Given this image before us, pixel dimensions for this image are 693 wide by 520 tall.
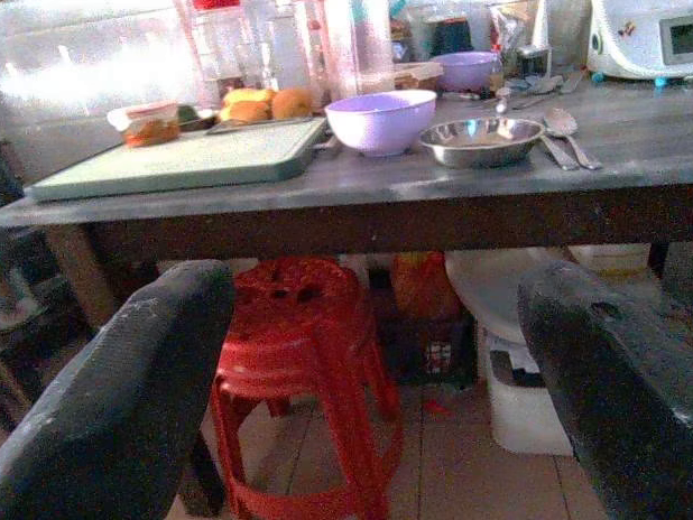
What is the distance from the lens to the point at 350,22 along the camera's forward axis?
2.088 ft

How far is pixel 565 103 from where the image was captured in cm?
68.5

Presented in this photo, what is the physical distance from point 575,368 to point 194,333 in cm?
6.6

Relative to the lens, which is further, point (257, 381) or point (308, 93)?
point (308, 93)

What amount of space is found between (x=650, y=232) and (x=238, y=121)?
62.6cm

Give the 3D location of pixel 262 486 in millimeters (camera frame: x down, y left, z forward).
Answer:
(468, 172, 921)

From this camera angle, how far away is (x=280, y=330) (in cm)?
67.7

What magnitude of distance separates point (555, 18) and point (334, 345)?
773mm

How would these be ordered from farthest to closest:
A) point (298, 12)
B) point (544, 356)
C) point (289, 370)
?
point (298, 12) > point (289, 370) > point (544, 356)

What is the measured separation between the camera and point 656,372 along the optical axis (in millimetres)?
63

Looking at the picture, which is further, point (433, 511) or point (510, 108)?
point (433, 511)

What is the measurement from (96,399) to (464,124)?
533mm

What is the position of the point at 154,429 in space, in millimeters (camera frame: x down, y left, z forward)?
(24, 27, 64)

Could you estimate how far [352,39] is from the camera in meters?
0.646

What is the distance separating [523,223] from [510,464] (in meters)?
0.664

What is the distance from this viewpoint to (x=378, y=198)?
1.486ft

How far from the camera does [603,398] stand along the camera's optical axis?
70mm

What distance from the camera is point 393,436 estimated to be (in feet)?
3.064

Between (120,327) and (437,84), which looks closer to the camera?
(120,327)

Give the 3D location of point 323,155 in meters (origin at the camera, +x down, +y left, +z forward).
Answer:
(-0.136, 0.031, 0.588)

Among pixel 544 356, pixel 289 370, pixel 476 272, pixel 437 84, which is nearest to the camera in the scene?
pixel 544 356

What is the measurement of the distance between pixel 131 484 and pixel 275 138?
61.6 centimetres

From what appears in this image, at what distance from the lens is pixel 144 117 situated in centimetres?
71.8
